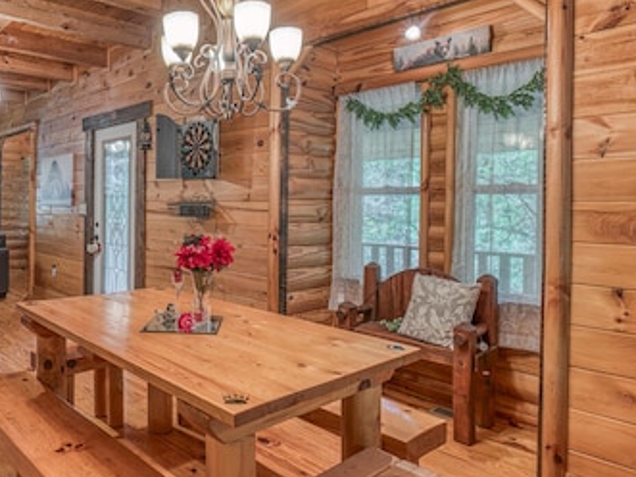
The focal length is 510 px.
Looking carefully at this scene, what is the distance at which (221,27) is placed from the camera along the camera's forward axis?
207 cm

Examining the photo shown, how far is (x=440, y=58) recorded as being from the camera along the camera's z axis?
3.53 metres

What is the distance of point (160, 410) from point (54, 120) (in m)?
4.79

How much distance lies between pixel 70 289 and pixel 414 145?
422cm

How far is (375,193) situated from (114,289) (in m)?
2.87

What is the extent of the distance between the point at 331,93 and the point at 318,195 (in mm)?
808

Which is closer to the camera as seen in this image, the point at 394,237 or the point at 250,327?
the point at 250,327

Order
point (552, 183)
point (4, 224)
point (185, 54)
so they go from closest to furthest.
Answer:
point (185, 54) → point (552, 183) → point (4, 224)

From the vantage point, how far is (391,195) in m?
3.87

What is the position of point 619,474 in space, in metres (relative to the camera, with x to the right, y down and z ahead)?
(1.16, 0.93, 2.45)

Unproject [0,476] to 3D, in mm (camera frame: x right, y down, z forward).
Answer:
(-1475, 1113, 2197)

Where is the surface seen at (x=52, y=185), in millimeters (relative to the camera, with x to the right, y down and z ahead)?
(-3351, -663, 5890)

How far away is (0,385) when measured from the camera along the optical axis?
2.07 metres

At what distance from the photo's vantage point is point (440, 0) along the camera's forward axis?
2800 mm

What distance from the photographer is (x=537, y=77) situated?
10.3 feet

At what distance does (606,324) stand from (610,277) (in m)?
0.19

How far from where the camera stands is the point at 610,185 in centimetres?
241

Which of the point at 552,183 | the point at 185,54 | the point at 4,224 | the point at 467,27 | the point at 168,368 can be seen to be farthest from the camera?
the point at 4,224

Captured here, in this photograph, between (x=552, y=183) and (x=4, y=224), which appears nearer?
(x=552, y=183)

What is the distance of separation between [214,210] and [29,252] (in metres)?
3.88

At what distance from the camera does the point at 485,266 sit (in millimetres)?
3552

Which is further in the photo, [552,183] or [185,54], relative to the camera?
[552,183]

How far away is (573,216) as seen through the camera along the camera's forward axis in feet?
8.19
